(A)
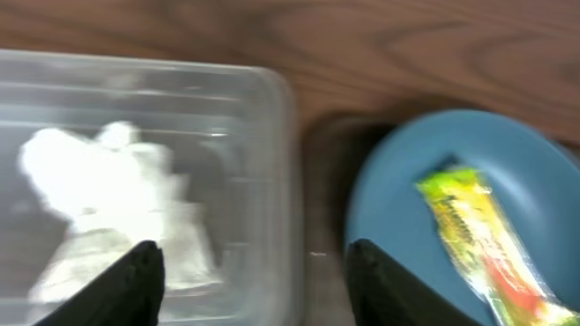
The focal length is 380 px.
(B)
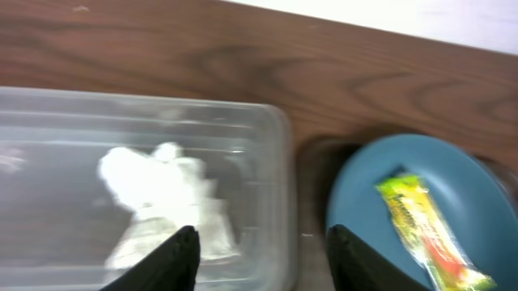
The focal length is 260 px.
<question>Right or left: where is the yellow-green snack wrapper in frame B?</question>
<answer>right</answer>
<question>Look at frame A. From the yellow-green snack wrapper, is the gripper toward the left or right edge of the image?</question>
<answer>left</answer>
